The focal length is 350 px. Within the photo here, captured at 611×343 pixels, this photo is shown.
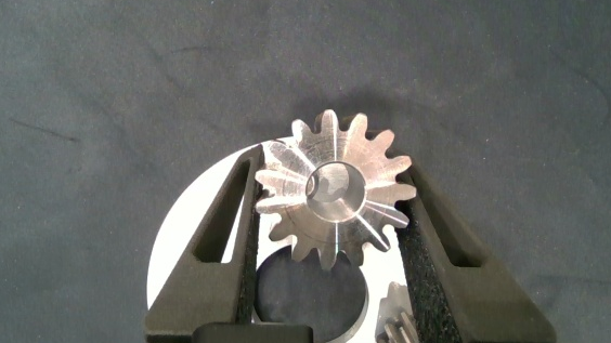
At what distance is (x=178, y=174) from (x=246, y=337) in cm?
10.3

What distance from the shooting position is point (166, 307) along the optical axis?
0.218 feet

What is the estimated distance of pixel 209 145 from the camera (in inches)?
5.83

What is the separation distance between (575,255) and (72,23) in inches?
9.40

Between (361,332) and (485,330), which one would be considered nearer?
(485,330)

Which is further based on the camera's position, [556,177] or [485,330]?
[556,177]

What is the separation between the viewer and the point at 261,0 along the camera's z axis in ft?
0.47

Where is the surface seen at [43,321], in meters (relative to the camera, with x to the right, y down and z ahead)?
(-0.120, 0.069, 0.156)

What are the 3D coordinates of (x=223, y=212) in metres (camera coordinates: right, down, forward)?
(-0.021, 0.011, 0.091)

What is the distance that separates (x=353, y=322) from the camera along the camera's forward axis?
15.8cm

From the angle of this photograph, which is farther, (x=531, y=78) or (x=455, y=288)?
(x=531, y=78)

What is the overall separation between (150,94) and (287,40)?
6.2cm

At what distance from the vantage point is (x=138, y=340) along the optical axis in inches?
6.19

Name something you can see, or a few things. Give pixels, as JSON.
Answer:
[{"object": "smaller gear", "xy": [334, 196]}]

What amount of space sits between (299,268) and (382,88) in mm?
85

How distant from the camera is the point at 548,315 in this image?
0.16 metres

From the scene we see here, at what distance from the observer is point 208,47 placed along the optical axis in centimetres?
14.4

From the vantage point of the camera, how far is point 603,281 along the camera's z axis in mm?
160
